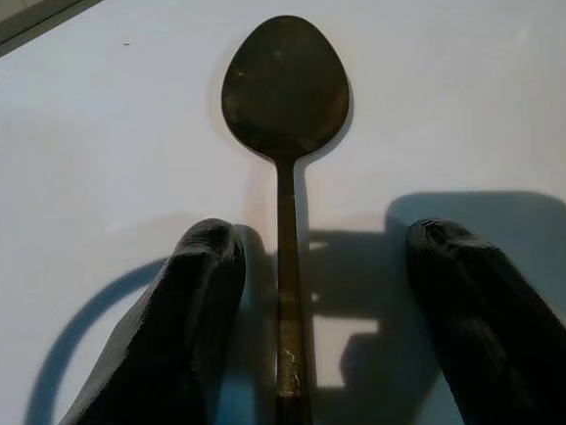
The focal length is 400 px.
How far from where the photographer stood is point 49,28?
0.150m

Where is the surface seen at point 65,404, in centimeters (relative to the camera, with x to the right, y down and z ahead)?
(-4.9, 4.3, 9.1)

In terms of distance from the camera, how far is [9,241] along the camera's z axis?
10.9cm

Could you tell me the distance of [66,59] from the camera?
13.9 centimetres

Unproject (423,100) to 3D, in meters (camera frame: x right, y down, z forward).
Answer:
(0.045, -0.036, 0.125)

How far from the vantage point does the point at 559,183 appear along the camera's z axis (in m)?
0.110

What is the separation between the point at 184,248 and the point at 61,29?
112mm

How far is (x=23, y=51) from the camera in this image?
14.2 cm

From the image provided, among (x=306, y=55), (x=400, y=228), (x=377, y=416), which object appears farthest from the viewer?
(x=306, y=55)

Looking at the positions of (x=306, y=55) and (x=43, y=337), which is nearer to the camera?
(x=43, y=337)

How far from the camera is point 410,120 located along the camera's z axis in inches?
4.76

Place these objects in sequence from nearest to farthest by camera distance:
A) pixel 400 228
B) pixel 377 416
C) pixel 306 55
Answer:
pixel 377 416 < pixel 400 228 < pixel 306 55

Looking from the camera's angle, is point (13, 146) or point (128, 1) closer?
point (13, 146)

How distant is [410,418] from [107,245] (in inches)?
3.35

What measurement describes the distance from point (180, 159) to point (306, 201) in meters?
0.039

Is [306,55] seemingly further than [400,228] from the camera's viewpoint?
Yes

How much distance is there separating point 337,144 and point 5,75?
114mm

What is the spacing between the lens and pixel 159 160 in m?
0.117

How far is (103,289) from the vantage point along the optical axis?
10.2cm

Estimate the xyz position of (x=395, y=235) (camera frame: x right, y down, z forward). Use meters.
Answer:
(0.030, 0.006, 0.106)

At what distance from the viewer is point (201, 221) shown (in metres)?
0.107

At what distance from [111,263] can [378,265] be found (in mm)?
70

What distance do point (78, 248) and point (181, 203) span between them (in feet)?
0.096
